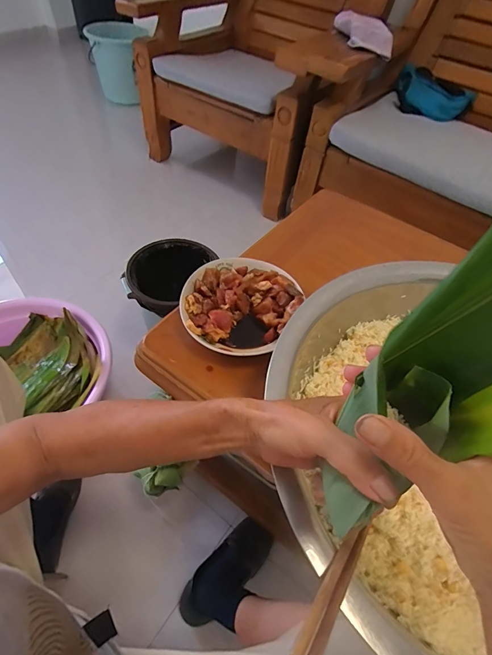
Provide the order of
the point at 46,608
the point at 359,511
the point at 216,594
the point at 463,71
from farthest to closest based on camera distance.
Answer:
1. the point at 463,71
2. the point at 216,594
3. the point at 46,608
4. the point at 359,511

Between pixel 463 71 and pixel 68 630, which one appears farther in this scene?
pixel 463 71

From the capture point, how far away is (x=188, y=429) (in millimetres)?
268

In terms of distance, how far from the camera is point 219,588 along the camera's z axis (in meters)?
0.61

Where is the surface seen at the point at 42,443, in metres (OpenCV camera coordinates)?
(-0.159, 0.091, 0.268)

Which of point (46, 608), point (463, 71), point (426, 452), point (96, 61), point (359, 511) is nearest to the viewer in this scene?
point (426, 452)

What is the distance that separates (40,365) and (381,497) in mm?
849

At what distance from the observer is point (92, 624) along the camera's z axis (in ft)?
1.09

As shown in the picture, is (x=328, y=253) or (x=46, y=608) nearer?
(x=46, y=608)

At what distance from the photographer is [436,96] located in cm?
122.8

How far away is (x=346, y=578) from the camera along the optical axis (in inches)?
9.08

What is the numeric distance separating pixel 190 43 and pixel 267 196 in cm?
73.2

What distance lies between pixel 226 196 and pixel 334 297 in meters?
1.25

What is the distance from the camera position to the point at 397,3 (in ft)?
4.32

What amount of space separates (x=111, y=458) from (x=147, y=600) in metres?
0.61

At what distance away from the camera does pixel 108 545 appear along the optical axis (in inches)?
29.45

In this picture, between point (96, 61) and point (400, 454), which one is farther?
point (96, 61)

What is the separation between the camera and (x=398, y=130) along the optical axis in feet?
4.05

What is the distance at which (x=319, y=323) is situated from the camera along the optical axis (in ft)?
1.31

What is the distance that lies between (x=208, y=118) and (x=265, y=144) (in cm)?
26.8

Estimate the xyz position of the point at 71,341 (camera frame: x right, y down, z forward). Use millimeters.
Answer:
(-435, 36, 856)

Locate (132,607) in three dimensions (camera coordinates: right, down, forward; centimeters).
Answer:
(-22.6, 55.9, 68.3)

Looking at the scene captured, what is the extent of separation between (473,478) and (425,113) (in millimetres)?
1487
